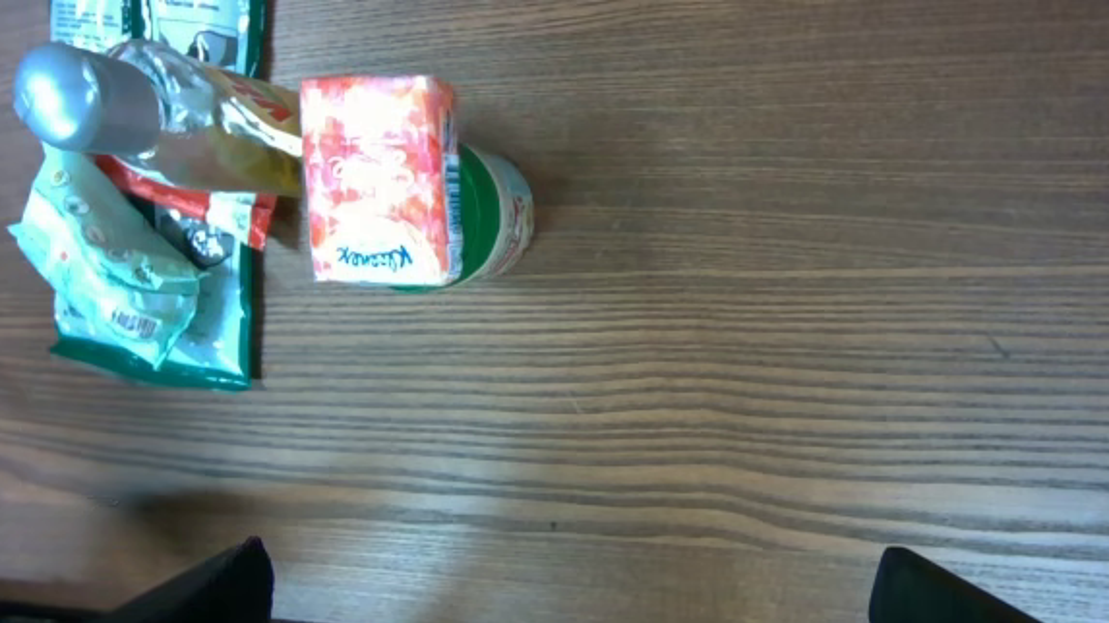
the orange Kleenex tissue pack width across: 56 millimeters
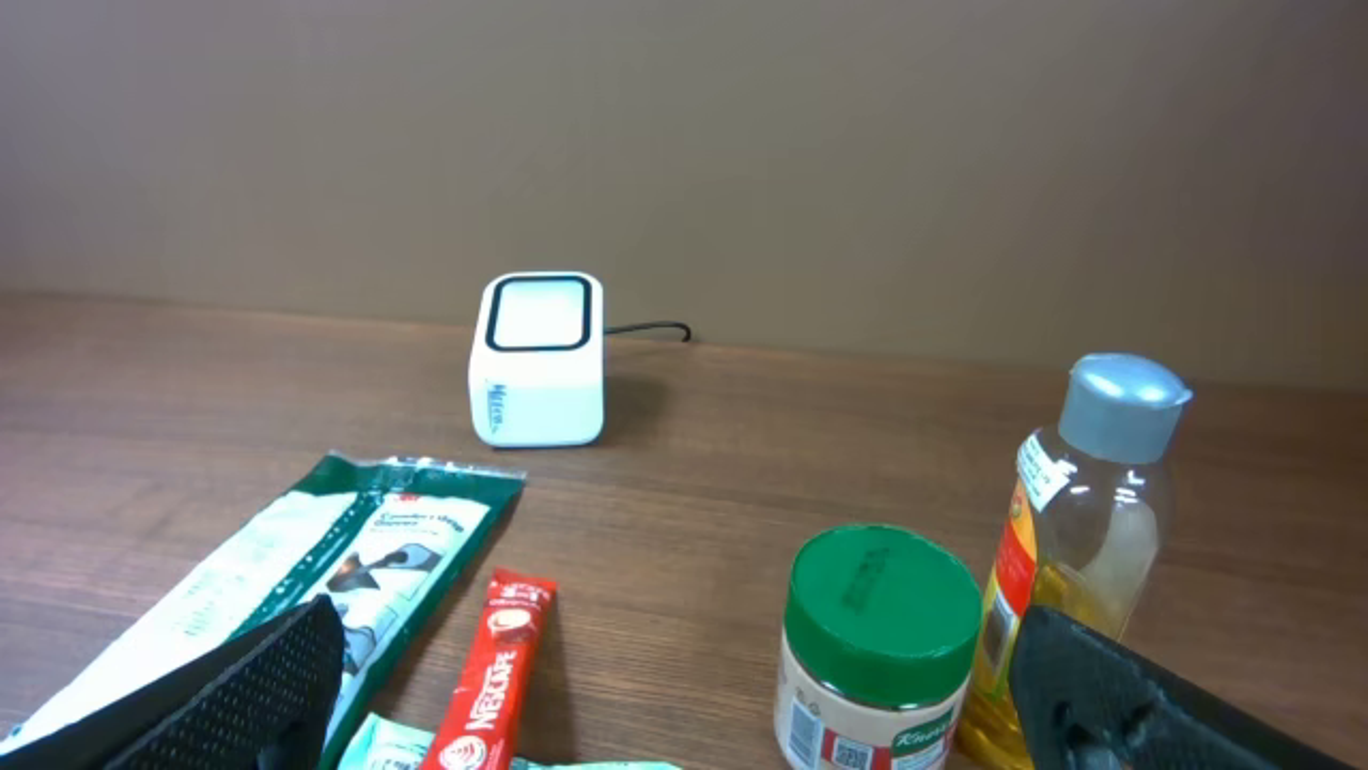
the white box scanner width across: 88 millimeters
